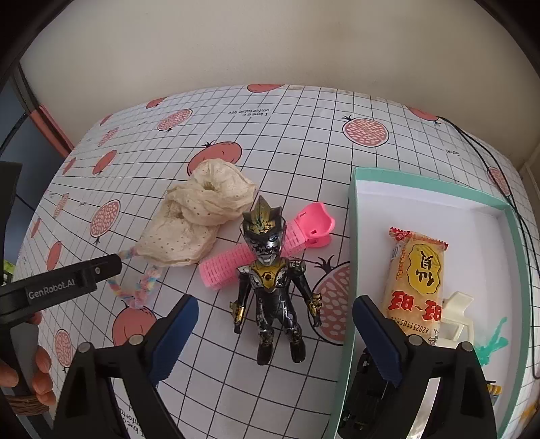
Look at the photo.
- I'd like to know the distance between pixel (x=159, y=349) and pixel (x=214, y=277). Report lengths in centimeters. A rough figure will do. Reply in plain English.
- It comes to 8 centimetres.
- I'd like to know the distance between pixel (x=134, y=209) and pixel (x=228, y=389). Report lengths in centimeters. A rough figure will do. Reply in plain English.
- It comes to 23 centimetres.
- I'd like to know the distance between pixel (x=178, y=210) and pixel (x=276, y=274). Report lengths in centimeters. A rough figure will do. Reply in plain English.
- It comes to 11 centimetres.
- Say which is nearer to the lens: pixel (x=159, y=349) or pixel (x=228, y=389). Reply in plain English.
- Pixel (x=159, y=349) sits closer.
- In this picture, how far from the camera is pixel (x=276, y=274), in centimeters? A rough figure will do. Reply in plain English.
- Around 12 centimetres.
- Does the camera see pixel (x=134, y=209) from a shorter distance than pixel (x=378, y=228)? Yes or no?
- No
